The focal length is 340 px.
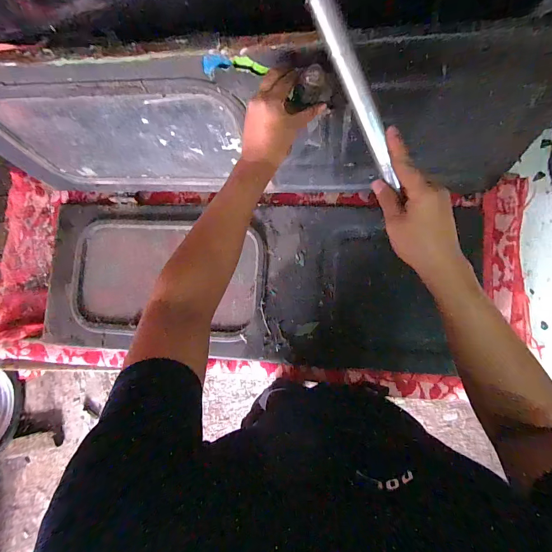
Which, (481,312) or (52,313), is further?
(52,313)

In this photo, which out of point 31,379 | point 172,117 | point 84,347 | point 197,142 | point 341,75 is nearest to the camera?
point 341,75

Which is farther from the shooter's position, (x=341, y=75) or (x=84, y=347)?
(x=84, y=347)

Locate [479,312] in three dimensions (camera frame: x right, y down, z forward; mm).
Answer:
(218, 39, 363)

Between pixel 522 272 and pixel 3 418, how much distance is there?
2.00 m

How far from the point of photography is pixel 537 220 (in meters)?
0.72

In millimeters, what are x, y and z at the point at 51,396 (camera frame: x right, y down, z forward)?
(-1045, 558, 1573)

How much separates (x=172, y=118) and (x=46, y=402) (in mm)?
1588

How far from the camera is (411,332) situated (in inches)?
28.75

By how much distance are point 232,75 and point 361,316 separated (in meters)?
0.53

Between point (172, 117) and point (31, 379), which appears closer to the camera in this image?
point (172, 117)

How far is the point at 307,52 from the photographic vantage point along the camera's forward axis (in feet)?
1.40

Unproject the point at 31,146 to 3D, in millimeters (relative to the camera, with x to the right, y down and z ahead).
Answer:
(-480, -253, 664)

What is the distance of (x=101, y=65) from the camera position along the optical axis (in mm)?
468

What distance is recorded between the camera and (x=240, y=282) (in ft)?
2.47

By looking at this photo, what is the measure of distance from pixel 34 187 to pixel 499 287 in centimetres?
110.0

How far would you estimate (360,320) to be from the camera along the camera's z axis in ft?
2.46

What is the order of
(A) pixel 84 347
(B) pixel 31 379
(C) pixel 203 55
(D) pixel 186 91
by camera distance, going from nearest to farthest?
(C) pixel 203 55, (D) pixel 186 91, (A) pixel 84 347, (B) pixel 31 379

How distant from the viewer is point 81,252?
824 millimetres

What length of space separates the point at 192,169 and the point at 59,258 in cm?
43.5

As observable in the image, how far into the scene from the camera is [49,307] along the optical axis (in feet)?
2.72

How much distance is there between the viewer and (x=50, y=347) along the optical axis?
819 mm

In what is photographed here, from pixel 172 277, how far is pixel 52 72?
361 mm
